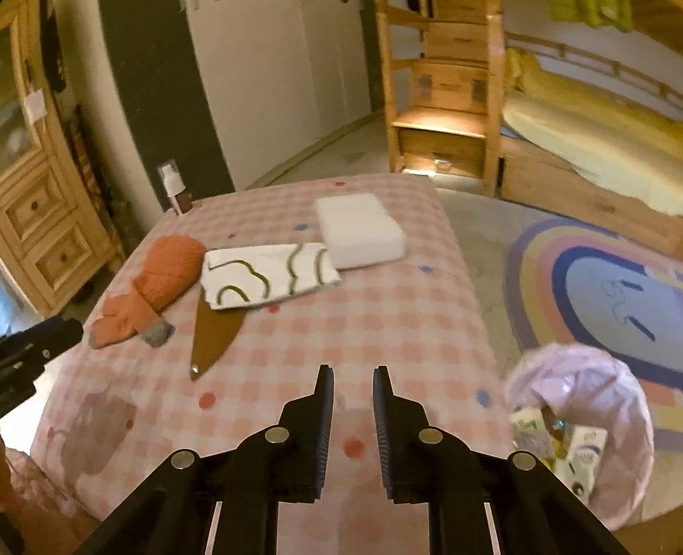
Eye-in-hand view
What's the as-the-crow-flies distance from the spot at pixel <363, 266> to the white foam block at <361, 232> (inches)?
approx. 1.2 inches
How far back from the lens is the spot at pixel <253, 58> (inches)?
approx. 45.6 inches
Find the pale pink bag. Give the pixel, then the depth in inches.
<583, 401>, 13.3 inches
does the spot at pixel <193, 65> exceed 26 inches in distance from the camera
yes
